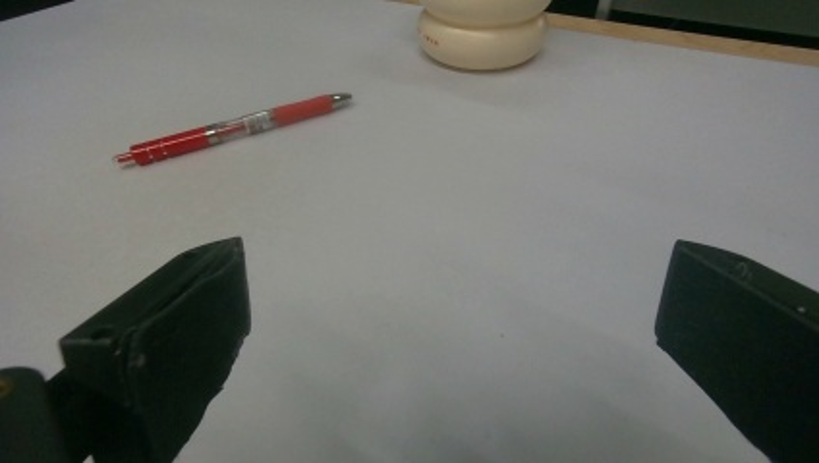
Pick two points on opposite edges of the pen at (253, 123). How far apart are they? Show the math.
Actual span ≈ 14.8 cm
Opposite edges: (115, 161), (350, 98)
Span in pixels = √((350 - 115)² + (161 - 98)²) = 243 px
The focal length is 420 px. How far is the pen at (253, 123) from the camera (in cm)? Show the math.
Depth = focal length × actual span / span in pixels = 420 × 14.8 / 243 = 25.6 cm
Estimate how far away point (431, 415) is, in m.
0.141
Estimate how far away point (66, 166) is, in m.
0.254
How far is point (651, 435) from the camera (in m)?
0.133
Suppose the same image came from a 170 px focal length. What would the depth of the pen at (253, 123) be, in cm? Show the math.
Depth = focal length × actual span / span in pixels = 170 × 14.8 / 243 = 10.4 cm
